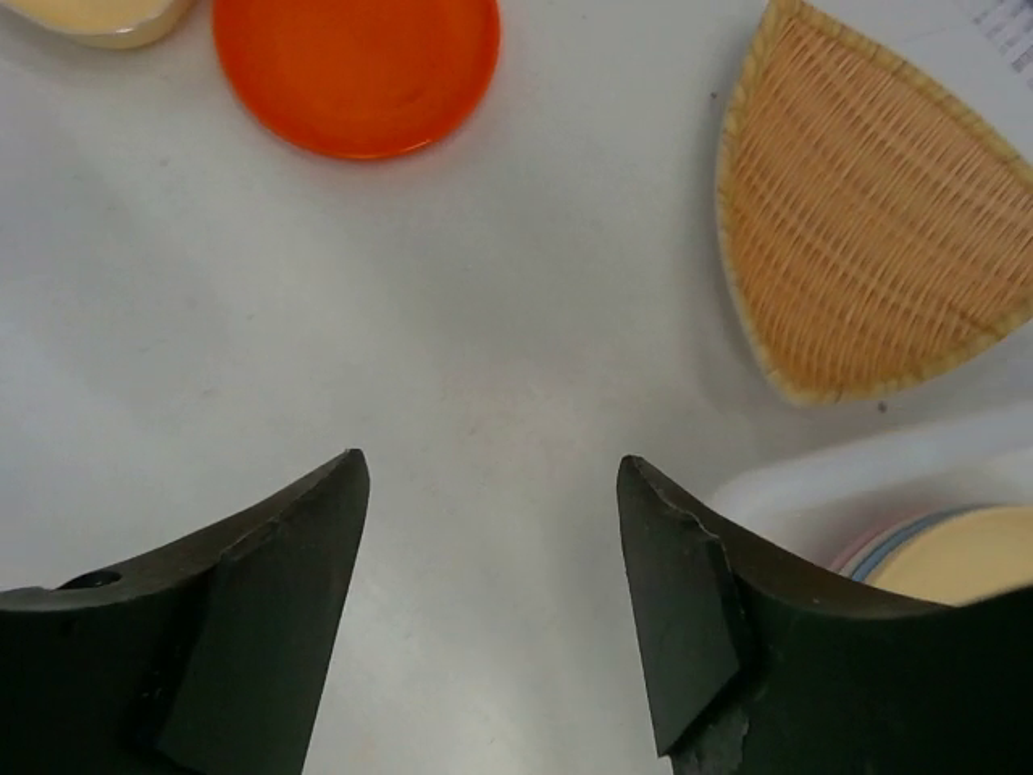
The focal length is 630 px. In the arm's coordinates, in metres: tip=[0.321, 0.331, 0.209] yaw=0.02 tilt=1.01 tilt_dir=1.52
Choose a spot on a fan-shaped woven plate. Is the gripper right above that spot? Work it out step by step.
Fan-shaped woven plate: pixel (877, 205)
Spot straight below the gripper: (466, 469)
Gap right in the image ≈ 0.234 m
Gap up in the image ≈ 0.153 m
Image right, in the arm's axes = (cos(yaw), sin(yaw)) = (cos(0.02), sin(0.02)) = (1.000, 0.020)
Image up, in the arm's axes = (-sin(yaw), cos(yaw)) = (-0.020, 1.000)
Move = gap right × image right + gap up × image up = 0.234 × (1.000, 0.020) + 0.153 × (-0.020, 1.000) = (0.231, 0.158) m
Target = tip + move = (0.321, 0.331) + (0.231, 0.158) = (0.552, 0.489) m
Distance to move = √(0.231² + 0.158²) = 0.280 m
Lined up (within 0.02 m)? 0.280 ≥ 0.02, so no
